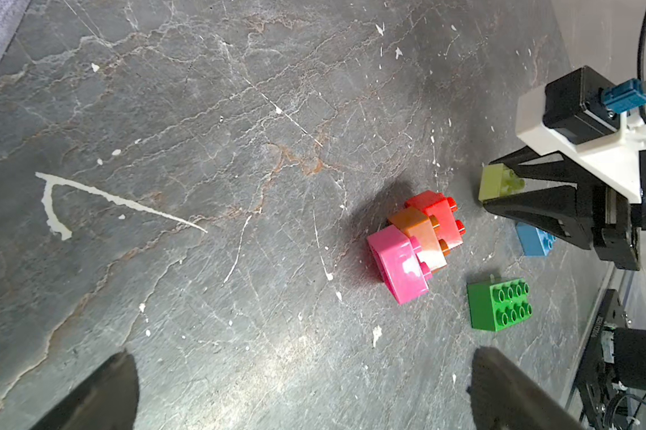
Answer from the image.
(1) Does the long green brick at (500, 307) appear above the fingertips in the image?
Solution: Yes.
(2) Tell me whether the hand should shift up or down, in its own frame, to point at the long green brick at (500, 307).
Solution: To aim directly at the long green brick at (500, 307), the end effector must shift, in its own frame, down.
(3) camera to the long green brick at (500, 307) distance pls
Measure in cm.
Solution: I'd estimate 30.1 cm.
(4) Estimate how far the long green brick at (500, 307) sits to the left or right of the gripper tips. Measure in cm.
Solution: For the long green brick at (500, 307): 15.5 cm right.
